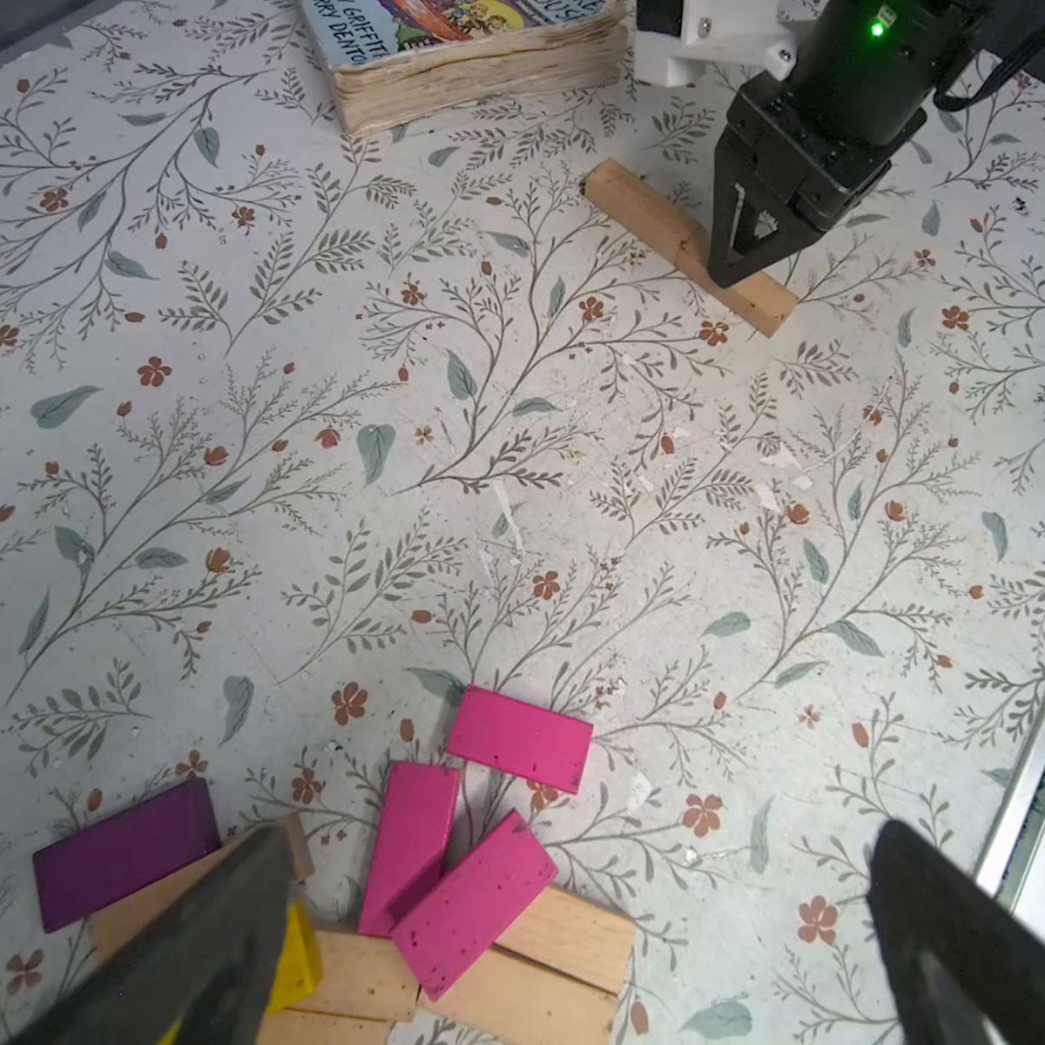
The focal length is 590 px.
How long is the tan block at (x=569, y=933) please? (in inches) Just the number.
1.8
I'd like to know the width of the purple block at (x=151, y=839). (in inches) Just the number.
1.1
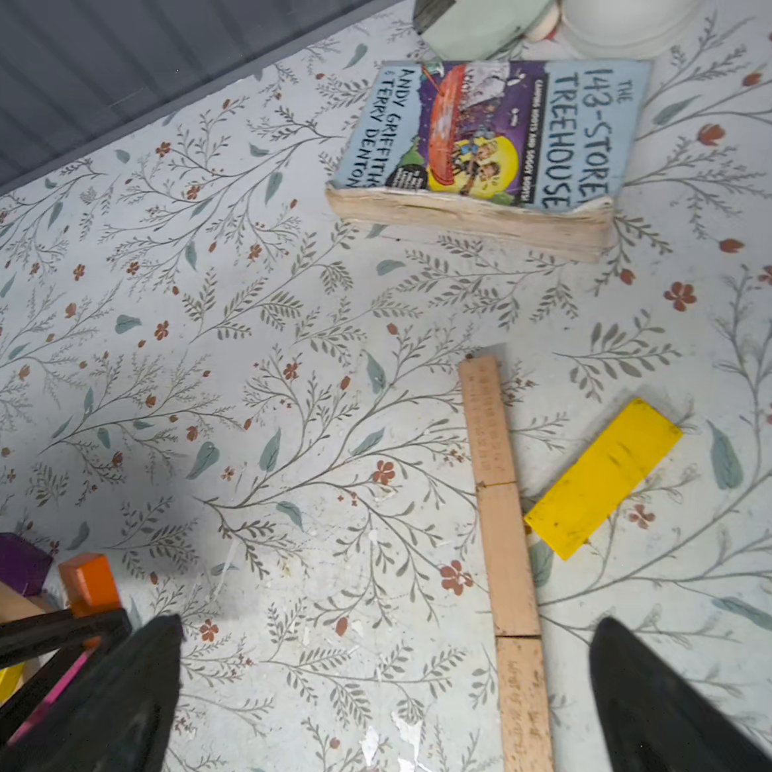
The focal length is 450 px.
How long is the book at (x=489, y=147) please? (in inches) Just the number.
7.7
